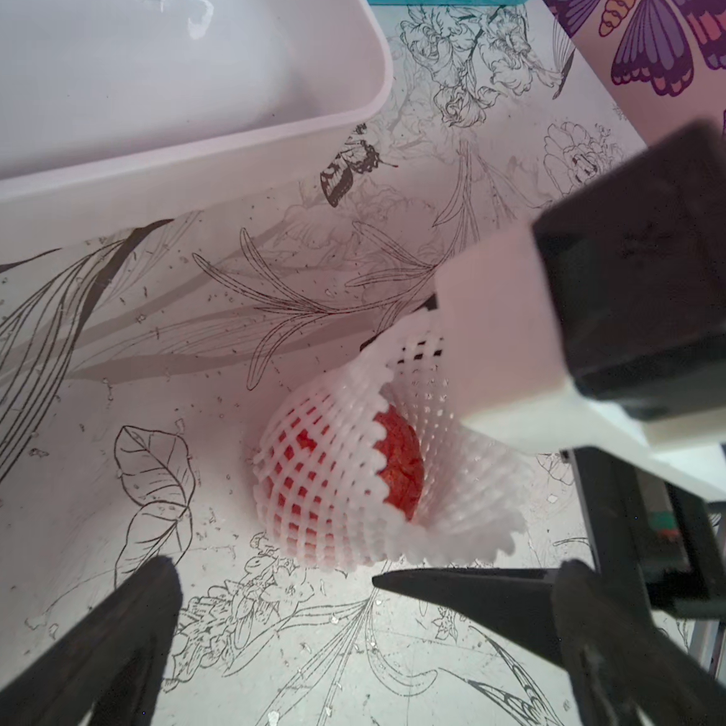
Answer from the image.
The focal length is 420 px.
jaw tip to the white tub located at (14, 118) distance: 0.244 meters.
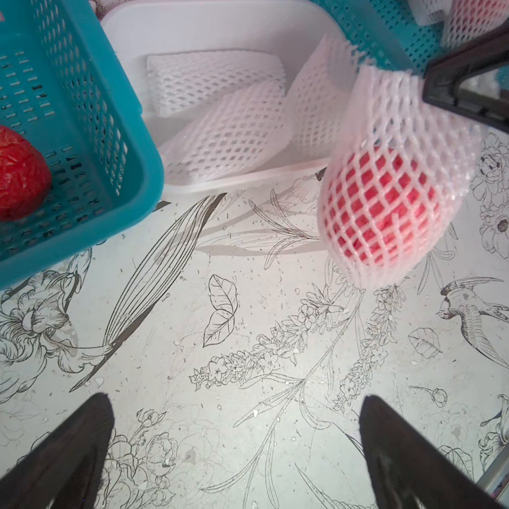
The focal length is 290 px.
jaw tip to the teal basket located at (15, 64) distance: 0.347 meters.
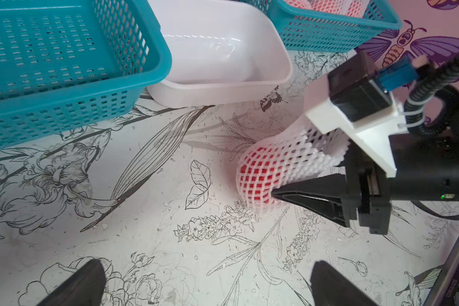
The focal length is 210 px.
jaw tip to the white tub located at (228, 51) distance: 0.387 meters.
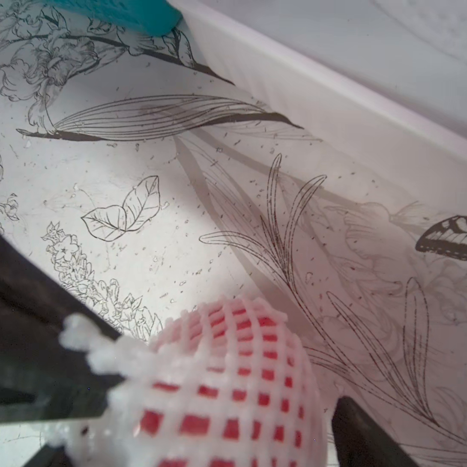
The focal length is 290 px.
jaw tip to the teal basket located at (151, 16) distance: 0.242 meters.
